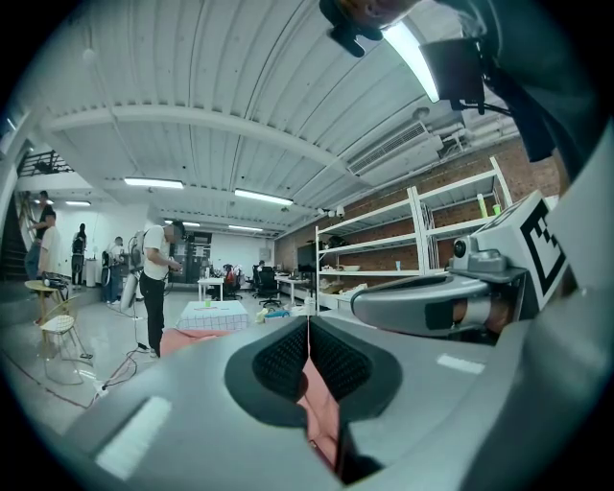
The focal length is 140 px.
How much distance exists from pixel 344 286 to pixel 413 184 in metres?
2.377

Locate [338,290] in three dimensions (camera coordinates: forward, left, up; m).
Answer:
(2.764, -0.633, -0.905)

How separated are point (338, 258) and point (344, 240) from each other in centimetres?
49.5

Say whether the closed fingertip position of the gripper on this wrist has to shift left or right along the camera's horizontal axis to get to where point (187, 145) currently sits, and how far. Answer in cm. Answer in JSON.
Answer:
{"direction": "left", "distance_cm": 185.6}

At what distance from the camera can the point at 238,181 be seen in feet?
9.295

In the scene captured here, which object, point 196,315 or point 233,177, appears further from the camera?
point 233,177

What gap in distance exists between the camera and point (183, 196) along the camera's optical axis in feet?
9.826

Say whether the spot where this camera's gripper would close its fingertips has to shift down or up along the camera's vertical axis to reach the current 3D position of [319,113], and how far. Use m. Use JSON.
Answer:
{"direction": "up", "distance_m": 1.660}

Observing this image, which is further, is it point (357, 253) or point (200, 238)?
point (200, 238)

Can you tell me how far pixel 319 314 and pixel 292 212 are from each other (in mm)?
3169

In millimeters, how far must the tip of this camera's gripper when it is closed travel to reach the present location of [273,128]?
2255

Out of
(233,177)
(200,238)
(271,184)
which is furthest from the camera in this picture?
(200,238)

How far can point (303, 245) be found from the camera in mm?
4749

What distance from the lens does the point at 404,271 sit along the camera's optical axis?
4.844 ft

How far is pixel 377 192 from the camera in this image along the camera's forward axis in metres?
2.583

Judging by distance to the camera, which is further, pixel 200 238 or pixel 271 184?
pixel 200 238

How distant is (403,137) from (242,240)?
19.563 feet

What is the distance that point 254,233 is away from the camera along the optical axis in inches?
230.46

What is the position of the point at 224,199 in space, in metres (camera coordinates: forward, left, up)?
(3.329, 2.060, 1.135)

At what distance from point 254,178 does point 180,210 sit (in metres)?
3.295

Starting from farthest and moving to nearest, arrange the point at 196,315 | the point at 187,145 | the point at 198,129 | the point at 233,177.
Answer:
the point at 233,177 > the point at 187,145 > the point at 198,129 > the point at 196,315

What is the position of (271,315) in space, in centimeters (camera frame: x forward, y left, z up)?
(189.0, 47.9, -100.6)

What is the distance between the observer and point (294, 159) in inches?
90.00

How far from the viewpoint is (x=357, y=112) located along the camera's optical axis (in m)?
1.361

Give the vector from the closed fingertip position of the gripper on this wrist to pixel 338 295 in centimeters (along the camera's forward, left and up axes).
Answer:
(231.1, -55.0, -84.5)

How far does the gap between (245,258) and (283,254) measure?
1600 millimetres

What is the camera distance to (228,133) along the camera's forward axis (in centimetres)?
161.8
